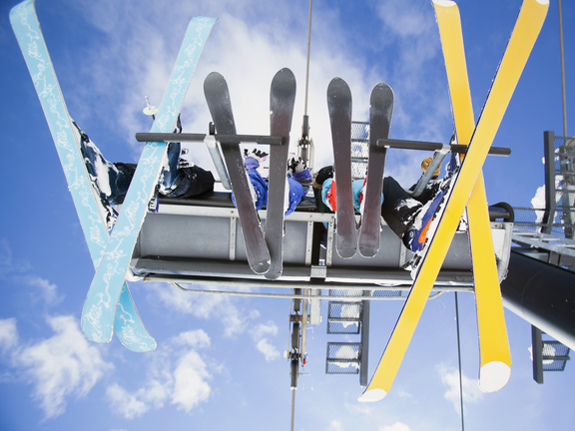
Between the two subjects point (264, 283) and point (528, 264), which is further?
point (528, 264)

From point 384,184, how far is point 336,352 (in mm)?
3959

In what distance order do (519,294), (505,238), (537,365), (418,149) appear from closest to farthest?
(418,149)
(505,238)
(519,294)
(537,365)

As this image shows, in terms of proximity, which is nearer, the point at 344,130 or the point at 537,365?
the point at 344,130

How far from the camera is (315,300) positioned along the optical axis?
150 inches

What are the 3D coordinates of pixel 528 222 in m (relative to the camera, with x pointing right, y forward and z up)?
(4.11, 3.88, -0.13)

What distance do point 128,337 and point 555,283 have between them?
378cm

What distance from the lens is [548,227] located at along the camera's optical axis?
3.60m

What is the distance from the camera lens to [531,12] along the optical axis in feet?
4.08

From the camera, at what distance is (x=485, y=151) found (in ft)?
4.41

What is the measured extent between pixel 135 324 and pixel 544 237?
4866mm

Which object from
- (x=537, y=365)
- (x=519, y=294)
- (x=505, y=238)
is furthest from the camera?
(x=537, y=365)

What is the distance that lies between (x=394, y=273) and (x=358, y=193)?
740 mm

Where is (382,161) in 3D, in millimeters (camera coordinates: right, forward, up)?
(579, 1484, 328)

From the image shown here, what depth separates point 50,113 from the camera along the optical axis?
5.79 feet

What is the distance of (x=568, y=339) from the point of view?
1962mm

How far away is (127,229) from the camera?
5.33 ft

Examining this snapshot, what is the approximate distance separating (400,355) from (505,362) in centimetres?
59

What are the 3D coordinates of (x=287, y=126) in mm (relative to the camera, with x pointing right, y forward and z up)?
(13, 1509, 520)

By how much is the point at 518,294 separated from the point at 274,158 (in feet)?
10.3

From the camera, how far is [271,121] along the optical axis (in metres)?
1.52

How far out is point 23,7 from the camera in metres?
1.85

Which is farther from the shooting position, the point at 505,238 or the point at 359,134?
the point at 359,134
